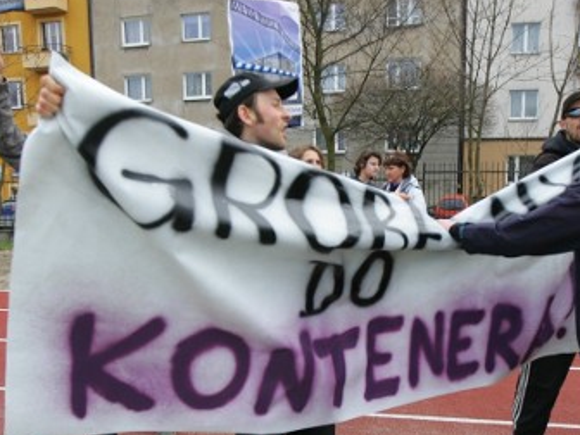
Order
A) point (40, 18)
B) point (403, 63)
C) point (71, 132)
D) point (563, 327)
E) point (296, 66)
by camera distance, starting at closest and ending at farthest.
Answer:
point (71, 132) → point (563, 327) → point (296, 66) → point (403, 63) → point (40, 18)

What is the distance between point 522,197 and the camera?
3491 millimetres

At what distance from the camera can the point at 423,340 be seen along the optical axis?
10.6 ft

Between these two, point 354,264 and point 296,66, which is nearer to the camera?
point 354,264

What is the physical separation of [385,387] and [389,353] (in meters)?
0.16

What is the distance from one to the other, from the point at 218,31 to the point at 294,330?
1308 inches

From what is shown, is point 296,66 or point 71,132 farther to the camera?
point 296,66

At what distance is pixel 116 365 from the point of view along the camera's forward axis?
2.72 meters

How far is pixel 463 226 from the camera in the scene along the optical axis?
3060 mm

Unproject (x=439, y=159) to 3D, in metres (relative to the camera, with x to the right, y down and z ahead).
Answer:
(6.64, -2.54, 30.64)

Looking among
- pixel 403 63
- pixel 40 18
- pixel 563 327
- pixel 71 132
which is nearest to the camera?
pixel 71 132

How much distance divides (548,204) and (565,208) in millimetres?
76

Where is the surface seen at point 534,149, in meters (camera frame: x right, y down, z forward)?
(10.60, -2.95, 29.66)

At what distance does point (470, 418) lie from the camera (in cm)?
546

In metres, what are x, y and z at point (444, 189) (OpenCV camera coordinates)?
(5.36, -0.97, 23.81)

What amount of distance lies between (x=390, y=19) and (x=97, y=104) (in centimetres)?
2066

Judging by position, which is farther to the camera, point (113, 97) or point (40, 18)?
point (40, 18)

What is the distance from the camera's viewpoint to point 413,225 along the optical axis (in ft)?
10.2

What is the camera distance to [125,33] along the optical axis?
36906 millimetres

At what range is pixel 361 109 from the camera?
2837 centimetres

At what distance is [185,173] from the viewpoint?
9.02 ft

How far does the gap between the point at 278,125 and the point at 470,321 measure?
52.2 inches

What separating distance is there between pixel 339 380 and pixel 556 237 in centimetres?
110
